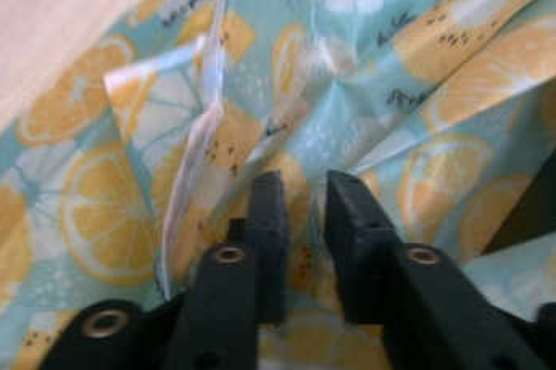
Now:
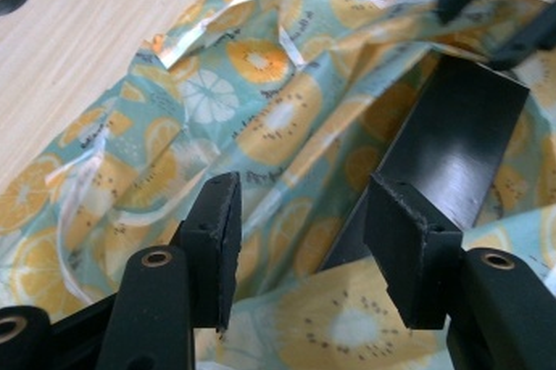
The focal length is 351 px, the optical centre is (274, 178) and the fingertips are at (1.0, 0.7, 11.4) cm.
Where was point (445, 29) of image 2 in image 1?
out of view
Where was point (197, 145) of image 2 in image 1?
[325, 46]
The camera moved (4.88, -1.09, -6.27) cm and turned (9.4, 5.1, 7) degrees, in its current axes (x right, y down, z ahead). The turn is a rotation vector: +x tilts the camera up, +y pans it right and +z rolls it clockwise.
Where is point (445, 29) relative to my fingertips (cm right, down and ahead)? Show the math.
Match in image 1: out of view, so can't triangulate
Depth by eye ≈ 18.2 cm
Right of the camera ≈ 9.0 cm
Down from the camera ≈ -7.8 cm
Offset = (right, down, depth) - fingertips = (9.0, -7.8, 18.2) - (1.0, 0.7, 11.4) = (8.0, -8.5, 6.8) cm
Between the fingers? no
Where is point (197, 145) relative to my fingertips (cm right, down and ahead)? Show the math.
Match in image 1: (325, 46)
Lens distortion: small
Corrected for the turn = (325, 46) rotated by (-9.4, -5.1, -7) degrees = (280, 106)
Disparity in x = 280 - 197 = 83 px
Pixels from centre = 280 - 274 = 6 px
Depth = (focal length * move right - pixels from centre * move ahead) / disparity = (351 * 4.88 - 6 * (-6.27)) / 83 = (1712.88 - (-37.62)) / 83 = 1750.5 / 83 = 21.1 cm
Right of the camera = (x - centre x) * depth / focal length = (197 - 274) * 21.1 / 351 = -4.6 cm
Down from the camera = (y - centre y) * depth / focal length = (145 - 178) * 21.1 / 351 = -2.0 cm
Offset = (right, down, depth) - fingertips = (-4.6, -2.0, 21.1) - (1.0, 0.7, 11.4) = (-5.6, -2.7, 9.7) cm
Between the fingers? no
